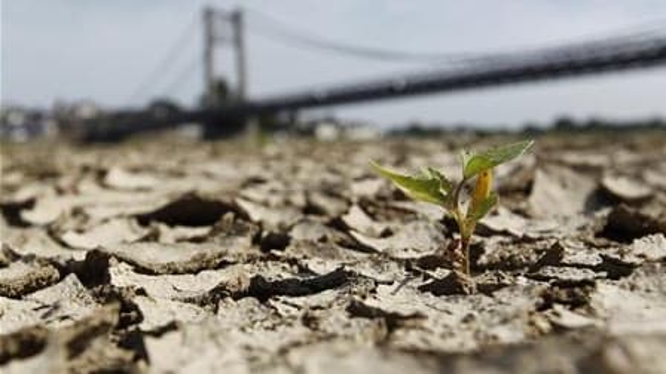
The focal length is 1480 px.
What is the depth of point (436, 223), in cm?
92.0
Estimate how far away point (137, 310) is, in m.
0.689
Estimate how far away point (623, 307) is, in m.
0.645
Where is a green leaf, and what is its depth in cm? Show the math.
Pixel: (416, 184)
Endpoints: (370, 163), (445, 196)
Apparent span = √((445 − 370)² + (196 − 163)²) = 82 px
Actual span ≈ 4.0 cm
Depth = focal length × actual span ÷ apparent span = 1480 × 4.0 ÷ 82 = 72.2 cm
